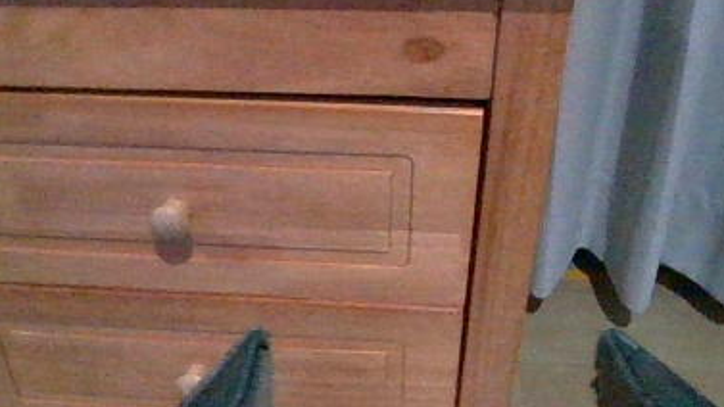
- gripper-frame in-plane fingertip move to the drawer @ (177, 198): Left by 13 centimeters; down by 18 centimeters.
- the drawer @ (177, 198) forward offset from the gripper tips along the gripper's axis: 34 centimeters.
